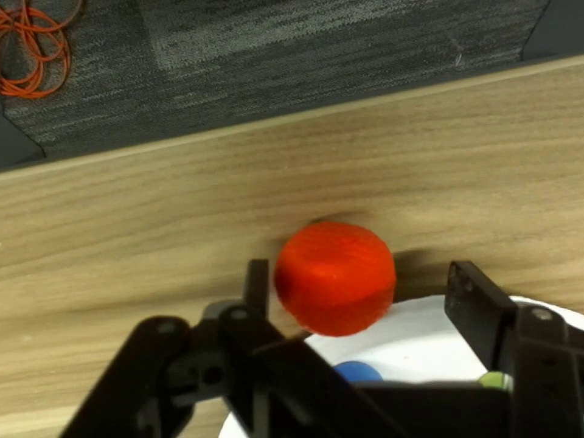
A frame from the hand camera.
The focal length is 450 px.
1. Determine whether point (406, 277) or the round red-orange plushie at (334, 278) is closer to the camera. Answer in JSON.
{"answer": "round red-orange plushie at (334, 278)"}
2. Determine whether point (306, 320) or point (103, 323) is closer to the camera. Answer in JSON.
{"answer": "point (306, 320)"}
3. Determine whether point (425, 225) or point (87, 25) is closer to the camera. Answer in JSON.
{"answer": "point (425, 225)"}
4. Estimate the distance from the camera to point (61, 233). (in cm) Answer in JSON.
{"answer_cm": 18.5}
5. I want to know how far point (577, 121) is from the round red-orange plushie at (334, 278). (in cm) Answer in JSON.
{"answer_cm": 11.3}
6. Estimate the camera's range to point (577, 121). (in cm) Answer in JSON.
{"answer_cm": 17.3}
